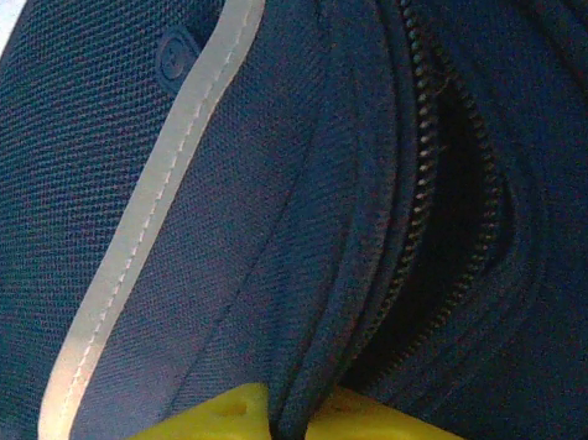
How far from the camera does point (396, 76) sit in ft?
0.27

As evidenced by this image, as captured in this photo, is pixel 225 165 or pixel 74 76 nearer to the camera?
pixel 225 165

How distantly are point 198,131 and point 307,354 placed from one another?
0.192 feet

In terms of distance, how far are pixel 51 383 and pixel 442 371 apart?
0.13 metres

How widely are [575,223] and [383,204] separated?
0.04 meters

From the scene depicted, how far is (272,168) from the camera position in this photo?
4.07 inches

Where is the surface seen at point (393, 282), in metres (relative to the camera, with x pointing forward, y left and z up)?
(0.085, -0.017, -0.011)

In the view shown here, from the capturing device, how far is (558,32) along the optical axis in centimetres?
8.9

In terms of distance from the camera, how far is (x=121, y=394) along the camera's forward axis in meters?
0.14

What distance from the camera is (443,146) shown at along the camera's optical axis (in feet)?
0.30

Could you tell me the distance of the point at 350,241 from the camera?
8.2 centimetres

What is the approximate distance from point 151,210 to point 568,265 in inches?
3.71

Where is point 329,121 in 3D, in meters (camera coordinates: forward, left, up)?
(0.091, -0.007, 0.018)

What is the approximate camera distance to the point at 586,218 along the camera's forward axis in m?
0.09

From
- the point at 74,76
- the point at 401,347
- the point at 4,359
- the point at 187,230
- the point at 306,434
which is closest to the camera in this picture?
the point at 306,434

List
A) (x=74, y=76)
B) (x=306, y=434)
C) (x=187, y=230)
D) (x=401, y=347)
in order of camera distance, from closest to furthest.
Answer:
1. (x=306, y=434)
2. (x=401, y=347)
3. (x=187, y=230)
4. (x=74, y=76)

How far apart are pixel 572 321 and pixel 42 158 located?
0.487ft

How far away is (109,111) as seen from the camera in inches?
5.19

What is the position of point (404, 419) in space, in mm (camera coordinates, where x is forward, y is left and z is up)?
(74, -17, -31)

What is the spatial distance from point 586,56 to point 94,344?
0.460 feet

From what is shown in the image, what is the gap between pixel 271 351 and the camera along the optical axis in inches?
3.86

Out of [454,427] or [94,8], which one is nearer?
[454,427]

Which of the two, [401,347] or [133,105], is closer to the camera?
[401,347]
